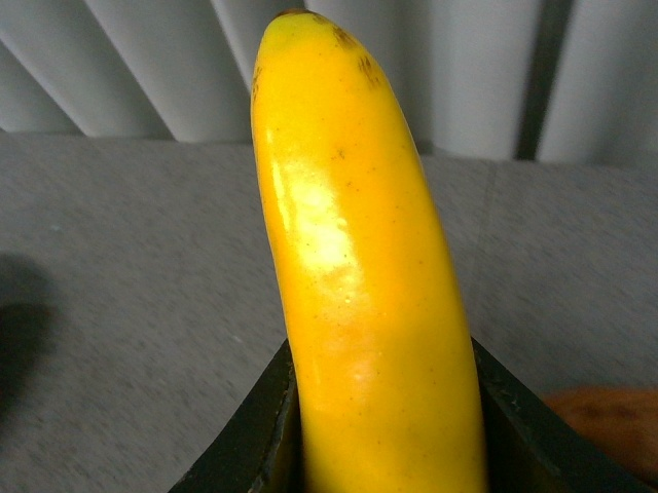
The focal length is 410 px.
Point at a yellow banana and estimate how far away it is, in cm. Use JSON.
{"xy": [375, 318], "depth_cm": 7.0}
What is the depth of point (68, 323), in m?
0.34
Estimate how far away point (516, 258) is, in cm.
27.8
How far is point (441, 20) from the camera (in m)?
0.29
